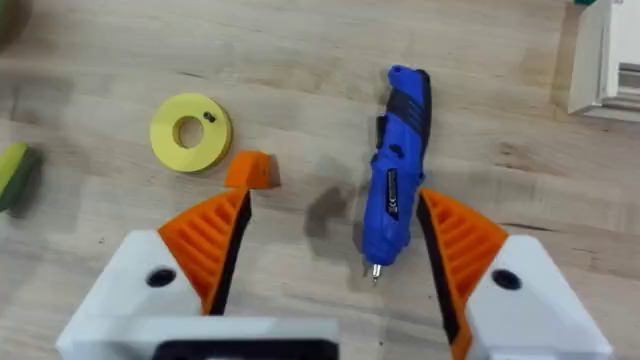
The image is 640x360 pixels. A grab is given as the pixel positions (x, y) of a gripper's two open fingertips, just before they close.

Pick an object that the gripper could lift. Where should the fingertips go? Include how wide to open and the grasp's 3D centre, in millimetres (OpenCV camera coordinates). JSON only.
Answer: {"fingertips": [[358, 171], [433, 181]], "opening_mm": 78, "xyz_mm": [75, 2, 386]}

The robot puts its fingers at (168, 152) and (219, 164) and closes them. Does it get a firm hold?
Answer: No

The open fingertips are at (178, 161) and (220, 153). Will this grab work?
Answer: No

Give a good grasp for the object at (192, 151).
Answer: [[194, 132], [211, 89]]

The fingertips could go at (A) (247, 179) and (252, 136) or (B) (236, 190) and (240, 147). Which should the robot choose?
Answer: B

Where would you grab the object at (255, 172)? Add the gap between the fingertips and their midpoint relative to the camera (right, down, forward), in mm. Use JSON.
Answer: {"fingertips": [[225, 201], [266, 137]], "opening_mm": 75, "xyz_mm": [-77, -5, 359]}

